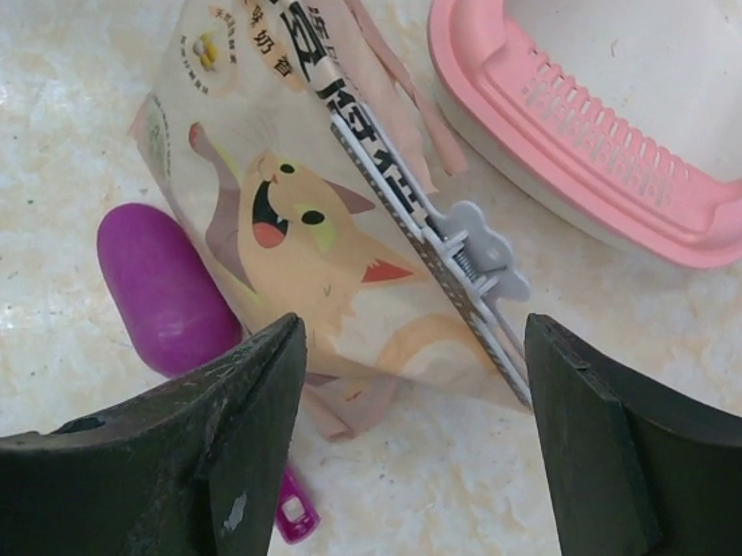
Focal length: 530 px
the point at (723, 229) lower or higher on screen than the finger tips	higher
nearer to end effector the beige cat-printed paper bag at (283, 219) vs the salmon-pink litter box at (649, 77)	beige cat-printed paper bag
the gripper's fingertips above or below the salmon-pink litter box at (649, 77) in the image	below
